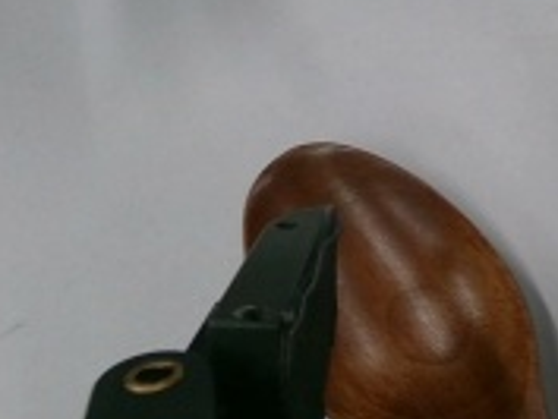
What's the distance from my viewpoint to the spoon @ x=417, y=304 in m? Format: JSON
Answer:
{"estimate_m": 0.110}
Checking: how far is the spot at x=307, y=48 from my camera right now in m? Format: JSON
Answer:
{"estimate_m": 0.170}
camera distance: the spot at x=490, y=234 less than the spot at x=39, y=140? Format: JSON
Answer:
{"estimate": true}
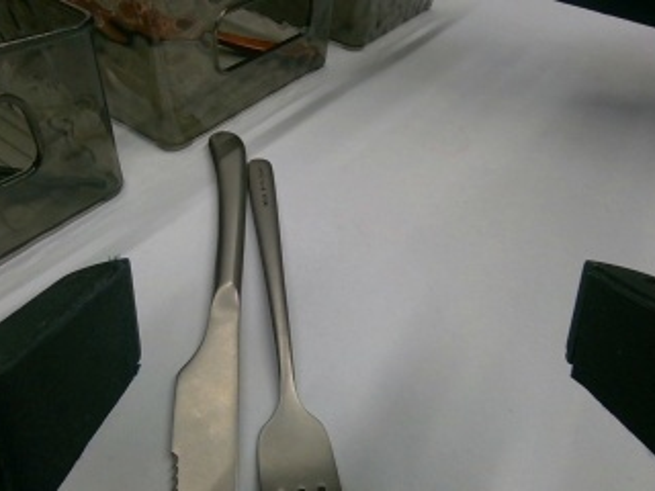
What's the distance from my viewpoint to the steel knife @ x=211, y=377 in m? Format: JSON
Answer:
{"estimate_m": 0.152}
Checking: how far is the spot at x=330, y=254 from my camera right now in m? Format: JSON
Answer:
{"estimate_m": 0.199}
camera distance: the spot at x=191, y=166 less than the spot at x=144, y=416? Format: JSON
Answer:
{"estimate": false}
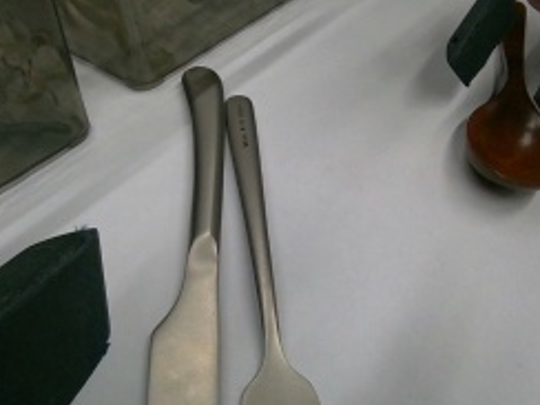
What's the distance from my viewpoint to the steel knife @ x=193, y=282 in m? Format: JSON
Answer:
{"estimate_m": 0.165}
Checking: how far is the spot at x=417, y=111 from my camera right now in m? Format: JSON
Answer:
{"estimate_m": 0.233}
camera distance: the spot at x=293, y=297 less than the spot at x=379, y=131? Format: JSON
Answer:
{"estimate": true}
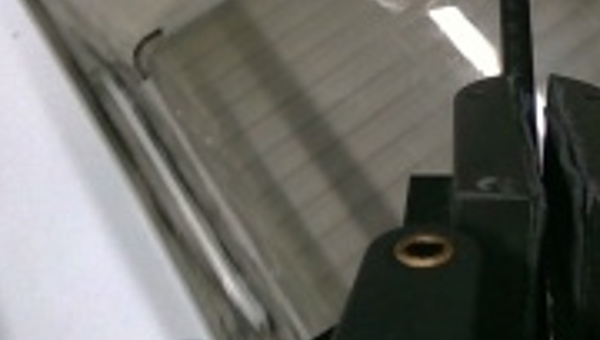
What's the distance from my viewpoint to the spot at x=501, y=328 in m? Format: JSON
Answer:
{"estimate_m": 0.075}
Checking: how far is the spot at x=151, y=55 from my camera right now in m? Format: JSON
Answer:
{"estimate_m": 0.241}
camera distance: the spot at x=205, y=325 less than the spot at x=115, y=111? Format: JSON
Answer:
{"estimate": false}
